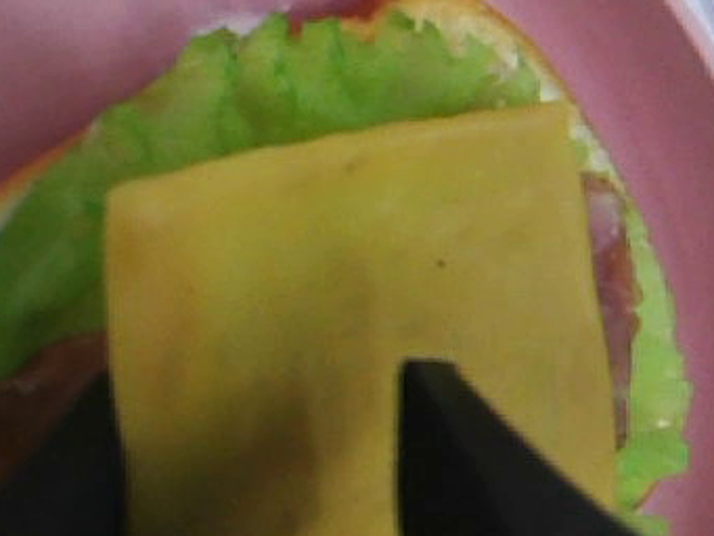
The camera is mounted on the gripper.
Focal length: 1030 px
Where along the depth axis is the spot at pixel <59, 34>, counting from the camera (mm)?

~148 mm

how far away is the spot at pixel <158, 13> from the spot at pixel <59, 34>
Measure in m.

~0.016 m

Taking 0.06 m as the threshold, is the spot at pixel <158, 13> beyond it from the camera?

Yes

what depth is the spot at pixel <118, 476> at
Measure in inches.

~4.1 in

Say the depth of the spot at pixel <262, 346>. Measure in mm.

~120 mm

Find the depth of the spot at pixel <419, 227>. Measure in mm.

~135 mm

